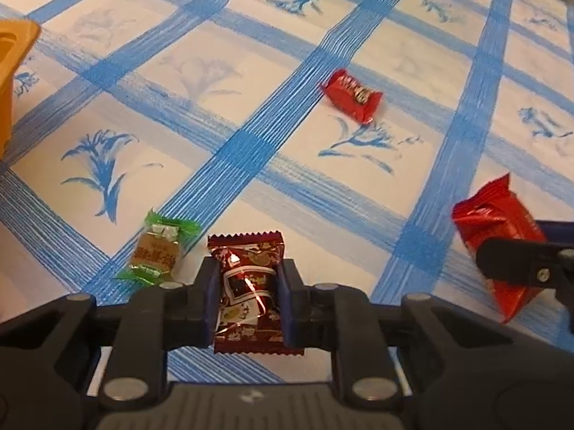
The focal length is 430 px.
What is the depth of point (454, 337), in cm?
8.1
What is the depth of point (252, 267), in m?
0.150
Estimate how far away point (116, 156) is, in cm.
23.9
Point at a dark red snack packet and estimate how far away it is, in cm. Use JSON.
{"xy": [355, 100], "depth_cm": 26.7}
